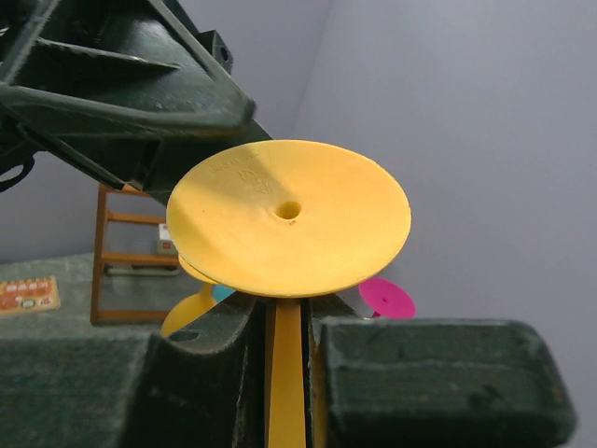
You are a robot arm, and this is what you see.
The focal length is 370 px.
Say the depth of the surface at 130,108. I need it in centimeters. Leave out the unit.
12.5
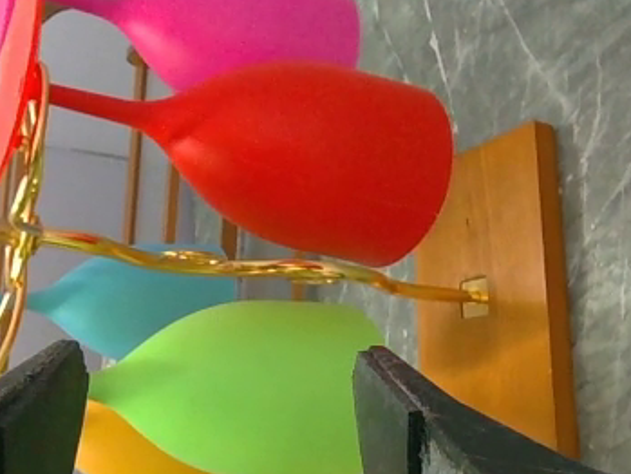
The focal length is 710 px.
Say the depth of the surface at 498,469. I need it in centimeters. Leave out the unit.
8.3
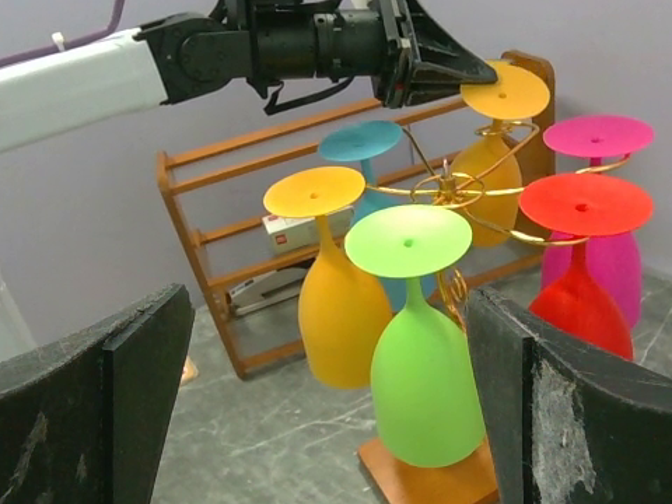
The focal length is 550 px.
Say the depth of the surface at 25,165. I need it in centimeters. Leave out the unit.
73.9
